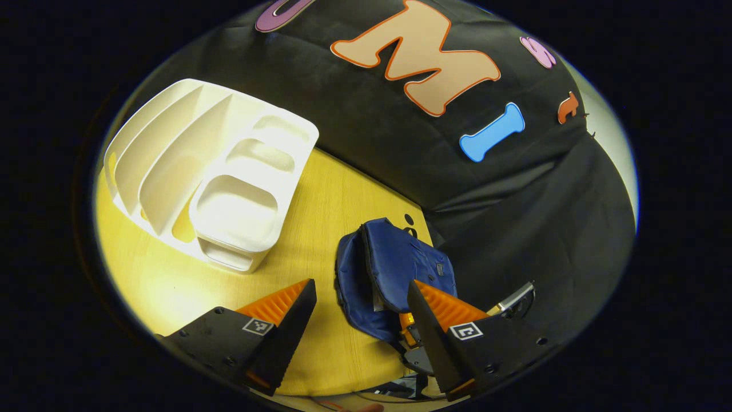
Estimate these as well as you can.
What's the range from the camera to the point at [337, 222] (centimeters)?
45.7 cm.
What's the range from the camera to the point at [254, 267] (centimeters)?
22.4 cm.
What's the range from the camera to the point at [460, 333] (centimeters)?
6.2 cm.
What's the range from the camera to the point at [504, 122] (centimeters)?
39.7 cm.
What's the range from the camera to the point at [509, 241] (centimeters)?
60.5 cm.
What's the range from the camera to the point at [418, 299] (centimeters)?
11.8 cm.
